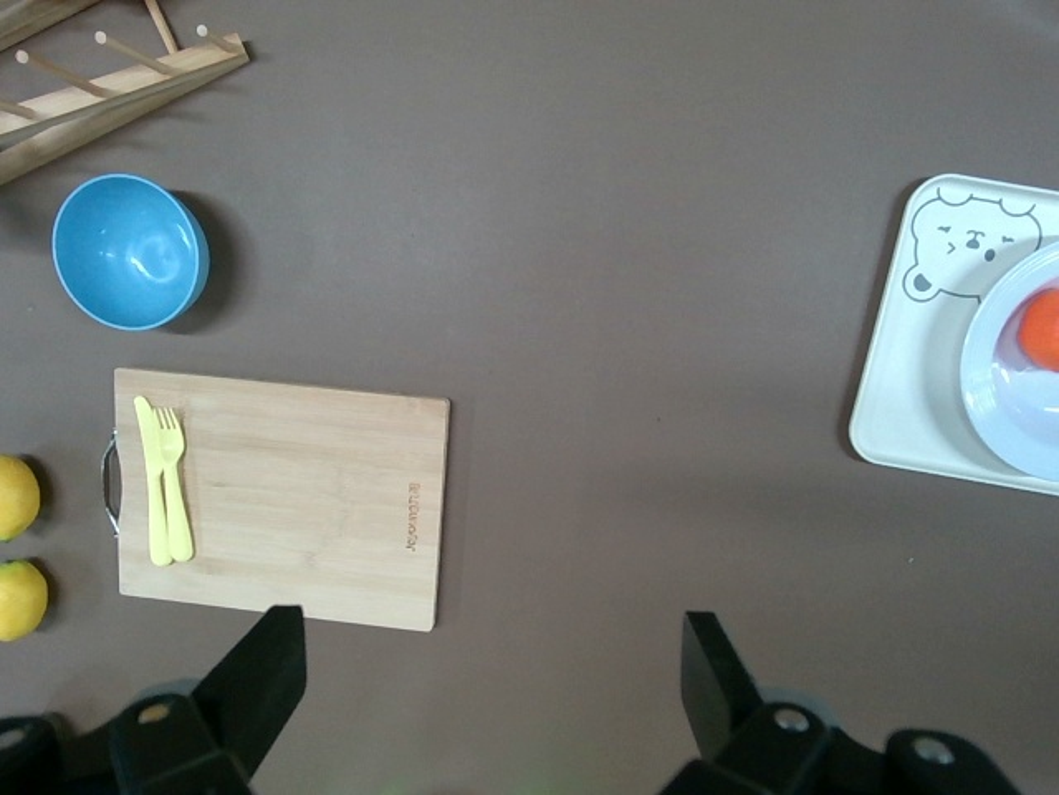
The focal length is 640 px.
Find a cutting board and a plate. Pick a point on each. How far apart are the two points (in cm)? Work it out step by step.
Cutting board: pixel (315, 487), depth ~ 63.1 cm
Plate: pixel (1010, 396), depth ~ 59.6 cm
Difference across the image ~ 66.9 cm
Depth difference = 63.1 - 59.6 = 3.5 cm
Straight-line distance = sqrt(difference across the image**2 + depth difference**2) = sqrt(66.9**2 + 3.5**2) = 67.0 cm
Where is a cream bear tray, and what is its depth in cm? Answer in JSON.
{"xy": [968, 227], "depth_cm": 57.5}
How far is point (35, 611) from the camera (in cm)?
65.5
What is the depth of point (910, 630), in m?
0.64
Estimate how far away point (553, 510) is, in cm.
63.6
